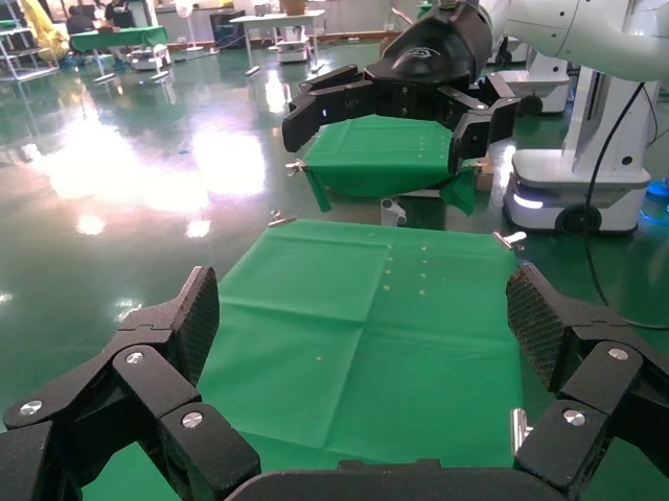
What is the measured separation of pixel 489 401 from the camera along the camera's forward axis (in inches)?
26.25

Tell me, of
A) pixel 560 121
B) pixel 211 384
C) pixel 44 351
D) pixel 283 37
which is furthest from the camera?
pixel 283 37

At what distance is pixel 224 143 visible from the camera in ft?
12.115

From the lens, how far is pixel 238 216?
8.824ft

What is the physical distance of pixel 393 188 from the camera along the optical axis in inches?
58.83

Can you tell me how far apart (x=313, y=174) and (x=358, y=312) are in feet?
2.539

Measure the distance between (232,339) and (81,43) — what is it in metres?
6.177

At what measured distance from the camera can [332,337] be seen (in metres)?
0.779

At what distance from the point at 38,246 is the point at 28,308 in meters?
0.555

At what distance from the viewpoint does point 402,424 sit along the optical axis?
2.086 feet

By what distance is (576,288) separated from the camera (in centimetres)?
186.4

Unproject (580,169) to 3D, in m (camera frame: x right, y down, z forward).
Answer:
(1.083, -0.357, 1.997)

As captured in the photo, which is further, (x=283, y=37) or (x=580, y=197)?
(x=283, y=37)

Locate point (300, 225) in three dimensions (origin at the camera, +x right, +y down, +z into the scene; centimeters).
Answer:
(-8.1, -5.8, 109.1)

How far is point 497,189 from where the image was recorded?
273.6 cm

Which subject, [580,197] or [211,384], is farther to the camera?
[580,197]

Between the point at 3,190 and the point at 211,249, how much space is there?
1726mm

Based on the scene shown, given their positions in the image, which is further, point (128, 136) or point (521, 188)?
point (128, 136)

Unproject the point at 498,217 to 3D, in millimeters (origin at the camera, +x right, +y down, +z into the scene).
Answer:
(880, -177, 2448)

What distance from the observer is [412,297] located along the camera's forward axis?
869 mm

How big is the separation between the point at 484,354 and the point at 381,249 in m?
0.346

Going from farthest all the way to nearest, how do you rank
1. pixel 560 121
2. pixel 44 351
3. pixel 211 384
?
pixel 560 121, pixel 44 351, pixel 211 384

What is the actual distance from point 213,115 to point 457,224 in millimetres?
2872
